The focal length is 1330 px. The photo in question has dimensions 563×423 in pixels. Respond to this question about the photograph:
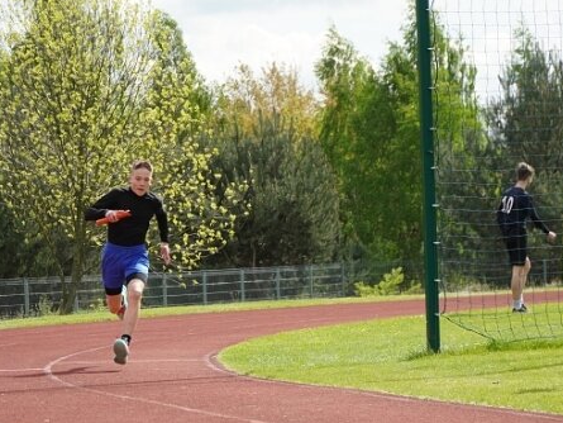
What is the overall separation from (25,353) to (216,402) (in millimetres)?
7368

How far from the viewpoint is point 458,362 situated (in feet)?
48.4

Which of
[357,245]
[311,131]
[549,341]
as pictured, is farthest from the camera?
[311,131]

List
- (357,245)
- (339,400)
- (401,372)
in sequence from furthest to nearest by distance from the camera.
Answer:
1. (357,245)
2. (401,372)
3. (339,400)

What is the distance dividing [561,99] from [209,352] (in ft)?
74.8

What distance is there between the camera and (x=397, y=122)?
67.1 metres

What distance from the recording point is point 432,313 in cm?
1585

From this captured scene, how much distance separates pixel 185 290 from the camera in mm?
44050

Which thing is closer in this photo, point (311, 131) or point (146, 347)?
point (146, 347)

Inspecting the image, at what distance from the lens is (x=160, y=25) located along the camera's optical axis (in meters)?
40.5

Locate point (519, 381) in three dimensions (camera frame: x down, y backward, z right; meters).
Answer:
(1.61, -12.75, 2.24)

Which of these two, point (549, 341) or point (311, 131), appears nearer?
point (549, 341)

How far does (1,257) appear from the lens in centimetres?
4635

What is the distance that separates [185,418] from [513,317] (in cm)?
1059

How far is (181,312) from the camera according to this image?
3338cm

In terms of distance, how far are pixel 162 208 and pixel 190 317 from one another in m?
15.4

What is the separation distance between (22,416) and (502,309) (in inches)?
523

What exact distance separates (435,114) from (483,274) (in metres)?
21.7

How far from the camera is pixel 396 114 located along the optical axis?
66995mm

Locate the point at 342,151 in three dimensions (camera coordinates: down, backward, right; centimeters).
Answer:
(-325, -7260, 328)

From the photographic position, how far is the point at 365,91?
2773 inches

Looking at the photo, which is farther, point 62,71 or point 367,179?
point 367,179

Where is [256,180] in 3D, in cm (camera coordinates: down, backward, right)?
(-121, -5195, -98)
